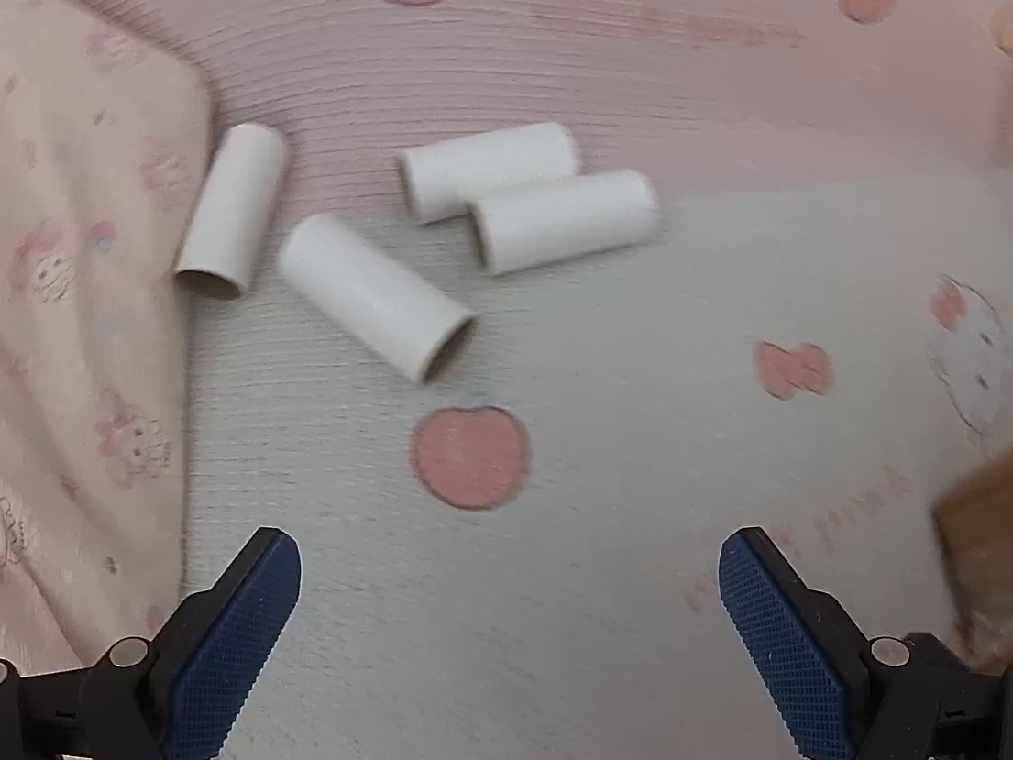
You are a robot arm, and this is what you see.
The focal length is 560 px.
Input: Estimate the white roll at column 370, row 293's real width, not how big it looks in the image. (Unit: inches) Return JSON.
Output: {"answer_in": 1.7}
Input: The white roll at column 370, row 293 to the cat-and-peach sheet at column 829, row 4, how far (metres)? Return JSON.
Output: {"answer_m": 0.414}
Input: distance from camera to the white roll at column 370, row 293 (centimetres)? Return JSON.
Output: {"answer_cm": 27.5}
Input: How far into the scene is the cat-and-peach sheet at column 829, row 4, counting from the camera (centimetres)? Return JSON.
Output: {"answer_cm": 32.5}
